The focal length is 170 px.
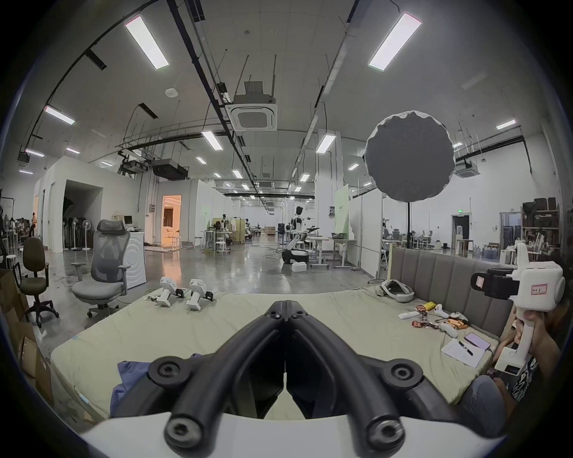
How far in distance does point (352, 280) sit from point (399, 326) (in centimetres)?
252.9

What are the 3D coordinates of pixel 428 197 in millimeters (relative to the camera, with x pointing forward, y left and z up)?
(1173, -1288, 294)

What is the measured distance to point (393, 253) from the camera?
1.298 m

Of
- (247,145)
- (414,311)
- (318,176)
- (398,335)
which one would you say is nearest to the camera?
(398,335)

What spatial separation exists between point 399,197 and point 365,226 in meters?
2.327

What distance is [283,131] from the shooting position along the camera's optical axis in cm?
642.6

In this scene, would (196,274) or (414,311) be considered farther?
(196,274)

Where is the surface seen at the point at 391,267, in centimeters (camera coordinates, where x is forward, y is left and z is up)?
(130.7, -93.3, -33.3)

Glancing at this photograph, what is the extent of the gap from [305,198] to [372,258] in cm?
522.0

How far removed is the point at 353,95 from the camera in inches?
157.01

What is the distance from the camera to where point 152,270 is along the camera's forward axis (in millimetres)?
2906

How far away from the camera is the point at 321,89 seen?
355.6 centimetres

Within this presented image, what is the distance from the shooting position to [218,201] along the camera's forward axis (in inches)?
297.55

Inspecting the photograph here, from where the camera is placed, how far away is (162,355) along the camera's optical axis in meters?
0.419

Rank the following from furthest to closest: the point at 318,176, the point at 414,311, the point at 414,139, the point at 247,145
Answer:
the point at 247,145 → the point at 318,176 → the point at 414,139 → the point at 414,311

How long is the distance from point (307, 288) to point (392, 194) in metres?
2.017

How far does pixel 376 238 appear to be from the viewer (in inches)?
116.65

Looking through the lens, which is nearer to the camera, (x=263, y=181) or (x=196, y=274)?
(x=196, y=274)

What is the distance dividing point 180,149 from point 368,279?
28.433ft

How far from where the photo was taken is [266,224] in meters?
8.131

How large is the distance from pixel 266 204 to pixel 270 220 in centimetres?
81.4

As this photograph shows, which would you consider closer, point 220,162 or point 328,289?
point 328,289

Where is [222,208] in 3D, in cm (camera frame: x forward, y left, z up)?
(764.0, 302.2, 102.2)
